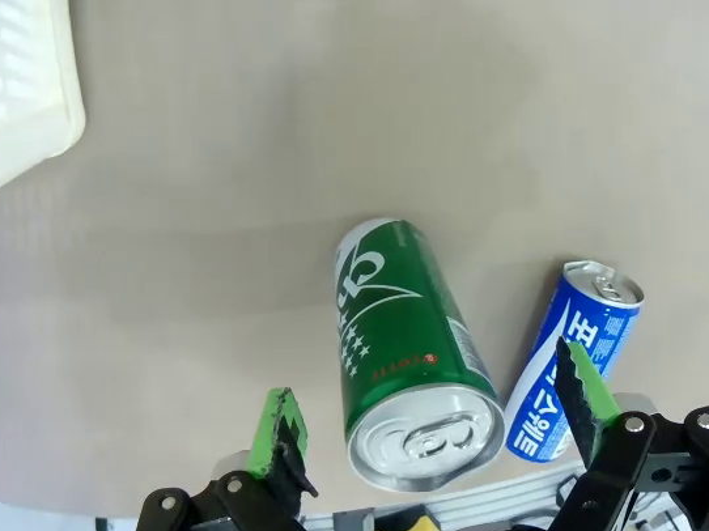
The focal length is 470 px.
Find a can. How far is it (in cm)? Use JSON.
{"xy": [399, 335], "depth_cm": 15.3}
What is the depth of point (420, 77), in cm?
22.0
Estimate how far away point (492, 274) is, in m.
0.275
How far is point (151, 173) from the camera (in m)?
0.221
